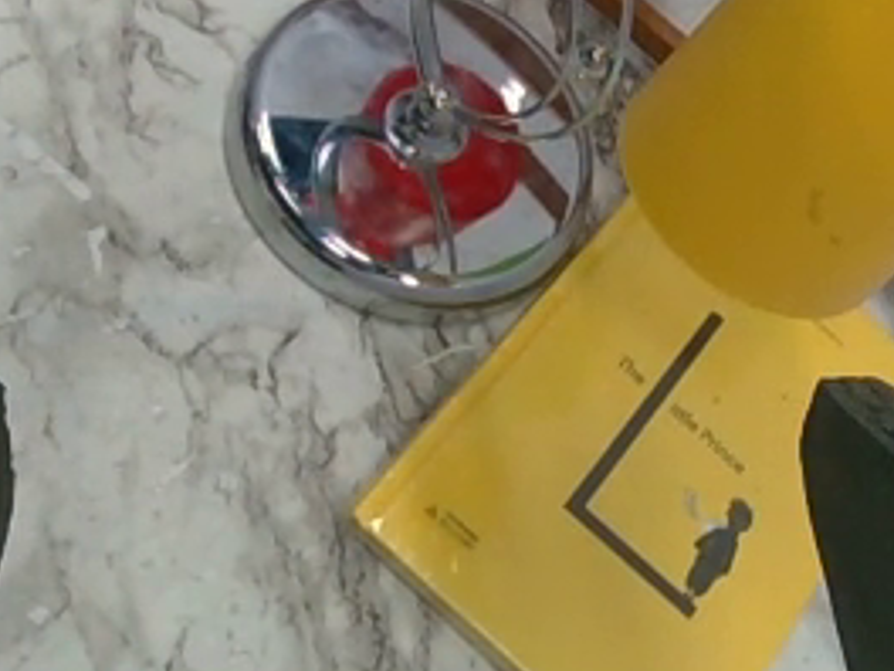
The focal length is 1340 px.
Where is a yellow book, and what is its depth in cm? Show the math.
Position in the image: (594, 506)
Opposite edges: (503, 344), (806, 599)
Apparent size = sqrt((806 - 503)**2 + (599 - 344)**2) = 396 px
Real size ~ 14.6 cm
Depth = focal length * real size / apparent size = 1340 * 14.6 / 396 = 49.4 cm
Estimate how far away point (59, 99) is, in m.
0.50
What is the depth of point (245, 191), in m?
0.50
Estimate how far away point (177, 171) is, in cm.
49.9
